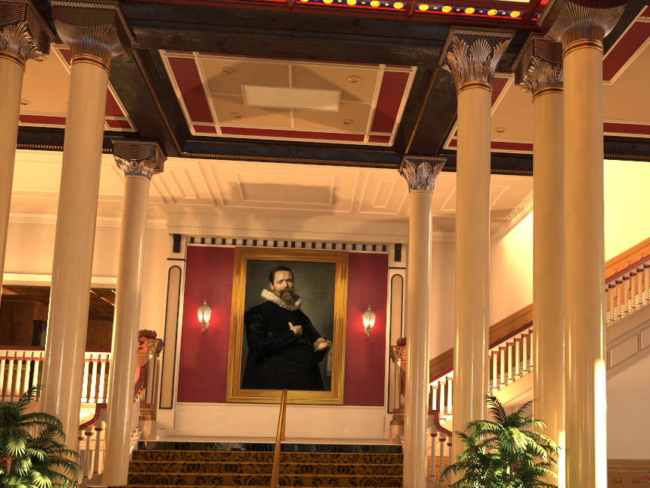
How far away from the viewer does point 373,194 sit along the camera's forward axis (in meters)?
13.1

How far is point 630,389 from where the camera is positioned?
10.7 meters

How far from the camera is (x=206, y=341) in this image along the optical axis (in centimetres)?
1426

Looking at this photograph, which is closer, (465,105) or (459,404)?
(459,404)

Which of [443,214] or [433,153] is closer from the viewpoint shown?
[433,153]

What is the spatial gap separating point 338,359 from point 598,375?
29.9 ft

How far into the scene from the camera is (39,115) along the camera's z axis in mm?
10152

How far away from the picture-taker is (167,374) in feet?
45.7

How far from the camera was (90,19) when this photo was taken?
6.91m

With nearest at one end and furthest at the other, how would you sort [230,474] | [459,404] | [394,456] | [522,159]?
[459,404]
[230,474]
[394,456]
[522,159]

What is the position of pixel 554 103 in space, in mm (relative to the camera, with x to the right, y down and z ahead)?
(2378, -1455, 6984)

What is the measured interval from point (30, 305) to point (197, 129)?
9.14m

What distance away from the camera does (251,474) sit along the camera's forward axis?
9298mm

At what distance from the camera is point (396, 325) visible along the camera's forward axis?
14367 mm

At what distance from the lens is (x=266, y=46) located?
297 inches

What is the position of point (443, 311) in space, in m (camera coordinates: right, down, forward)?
(2.76, 1.54, 14.84)

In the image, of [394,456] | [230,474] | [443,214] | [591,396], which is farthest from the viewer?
[443,214]

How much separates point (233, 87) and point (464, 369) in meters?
5.03

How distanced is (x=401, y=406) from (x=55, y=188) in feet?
26.6

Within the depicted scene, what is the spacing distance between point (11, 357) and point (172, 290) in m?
4.29

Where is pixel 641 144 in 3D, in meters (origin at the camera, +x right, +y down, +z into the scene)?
(4.77, -1.50, 9.95)

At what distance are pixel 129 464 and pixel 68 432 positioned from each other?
371 cm

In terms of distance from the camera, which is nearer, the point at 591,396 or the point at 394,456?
the point at 591,396
